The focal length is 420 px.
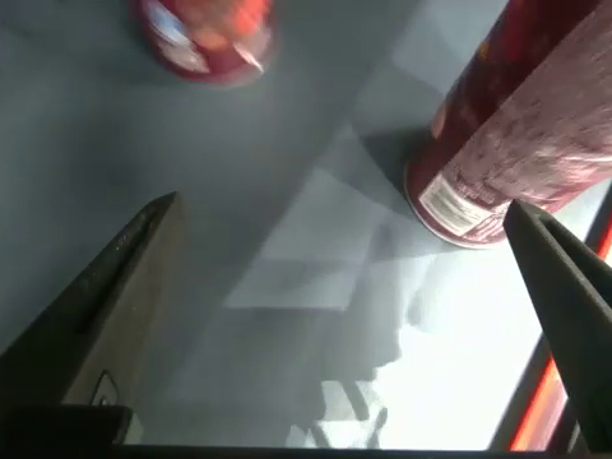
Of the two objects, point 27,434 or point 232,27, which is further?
point 232,27

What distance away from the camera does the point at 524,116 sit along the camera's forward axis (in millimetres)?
110

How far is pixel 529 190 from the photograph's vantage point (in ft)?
0.436

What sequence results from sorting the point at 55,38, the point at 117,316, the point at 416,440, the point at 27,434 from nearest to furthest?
the point at 27,434 < the point at 117,316 < the point at 416,440 < the point at 55,38

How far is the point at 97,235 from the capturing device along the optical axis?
196 mm

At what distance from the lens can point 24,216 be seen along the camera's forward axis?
19.7 centimetres

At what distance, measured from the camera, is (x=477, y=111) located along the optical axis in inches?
4.97

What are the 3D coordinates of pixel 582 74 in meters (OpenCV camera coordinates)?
(0.060, -0.033, 0.090)

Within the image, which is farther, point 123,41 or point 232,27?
point 123,41

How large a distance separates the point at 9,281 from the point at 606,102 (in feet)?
0.750

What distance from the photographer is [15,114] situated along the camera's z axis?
0.209m

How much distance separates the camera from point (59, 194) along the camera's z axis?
20.0 centimetres

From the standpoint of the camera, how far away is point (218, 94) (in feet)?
0.705

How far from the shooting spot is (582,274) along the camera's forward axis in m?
0.093

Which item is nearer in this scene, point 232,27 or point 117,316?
point 117,316

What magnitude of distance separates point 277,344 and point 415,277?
2.78 inches

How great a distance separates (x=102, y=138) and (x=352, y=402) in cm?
17.2

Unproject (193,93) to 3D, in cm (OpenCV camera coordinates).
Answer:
(-5.7, -6.9, 21.5)

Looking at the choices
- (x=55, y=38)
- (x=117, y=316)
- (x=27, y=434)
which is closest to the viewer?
(x=27, y=434)

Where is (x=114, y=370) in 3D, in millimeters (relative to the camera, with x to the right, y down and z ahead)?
(-39, 28, 84)

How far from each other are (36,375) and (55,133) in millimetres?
173

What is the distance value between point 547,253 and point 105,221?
18.1cm

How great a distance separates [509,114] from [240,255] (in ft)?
0.413
